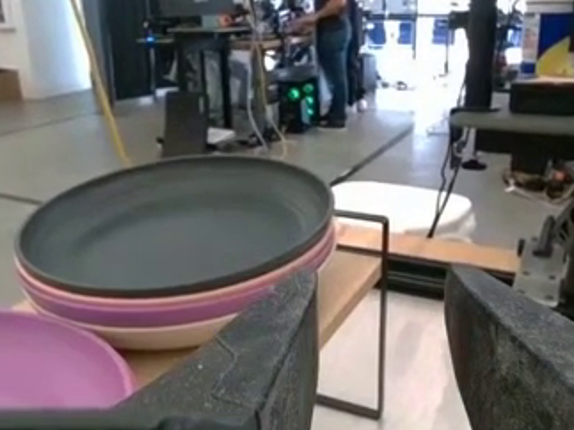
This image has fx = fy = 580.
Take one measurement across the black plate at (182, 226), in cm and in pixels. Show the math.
Actual size ≈ 19.1 cm
Edge pixels: (17, 244), (331, 210)
Size in the image = √((331 - 17)² + (244 - 210)²) = 316 px
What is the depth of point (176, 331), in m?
0.287
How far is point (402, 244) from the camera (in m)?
0.800
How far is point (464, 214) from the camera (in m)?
1.509
